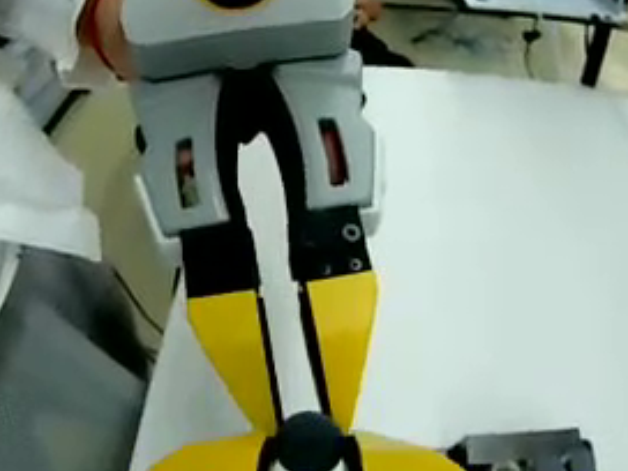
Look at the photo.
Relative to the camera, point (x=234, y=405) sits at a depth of 12.7 in.
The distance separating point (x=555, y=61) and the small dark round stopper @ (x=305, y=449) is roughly 93.4 in.
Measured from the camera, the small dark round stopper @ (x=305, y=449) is 4.7 in away.
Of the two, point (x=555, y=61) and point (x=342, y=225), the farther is point (x=555, y=61).
